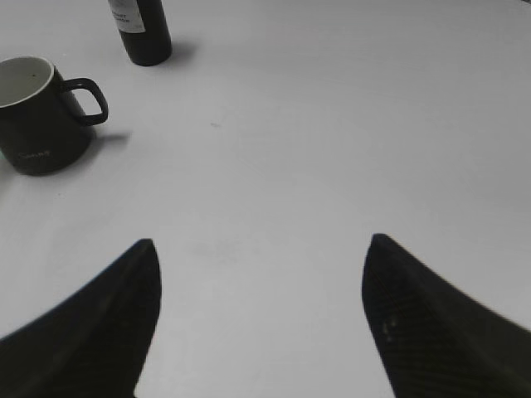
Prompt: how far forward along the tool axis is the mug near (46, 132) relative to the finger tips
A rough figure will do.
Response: 28cm

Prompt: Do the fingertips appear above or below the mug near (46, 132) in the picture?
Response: Below

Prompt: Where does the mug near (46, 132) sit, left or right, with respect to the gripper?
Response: Left

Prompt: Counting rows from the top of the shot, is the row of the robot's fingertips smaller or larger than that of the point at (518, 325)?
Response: Smaller

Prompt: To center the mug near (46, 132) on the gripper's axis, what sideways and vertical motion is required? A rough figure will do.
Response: Left 20cm, down 4cm

